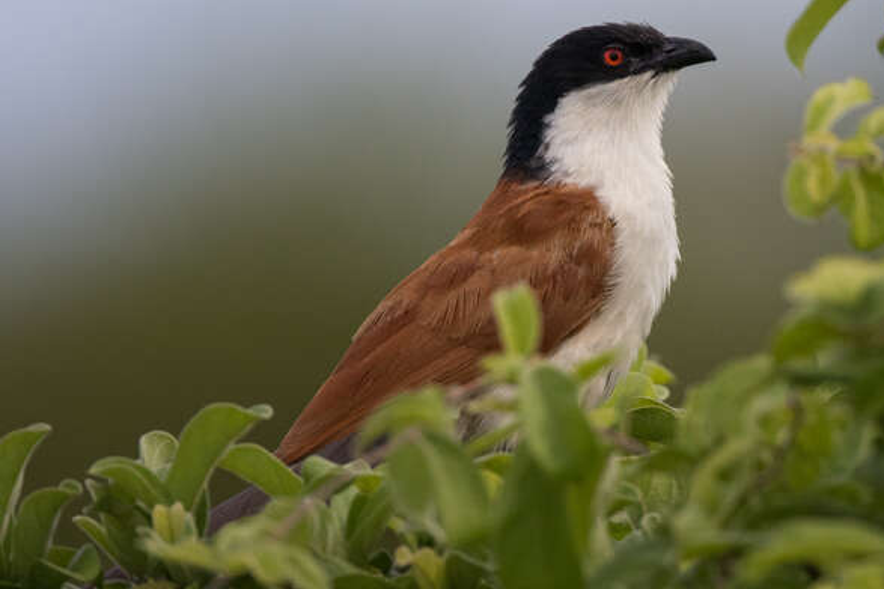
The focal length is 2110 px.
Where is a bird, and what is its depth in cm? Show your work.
Pixel: (536, 240)
Endpoints: (211, 524), (704, 45)
Size in the image = sqrt((704 - 211)^2 + (524 - 45)^2) = 687 px
True size: about 23.5 cm
Depth = focal length * true size / size in the image = 2110 * 23.5 / 687 = 72.2 cm
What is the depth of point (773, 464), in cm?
37.0
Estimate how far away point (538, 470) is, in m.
0.368
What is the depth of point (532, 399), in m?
0.366
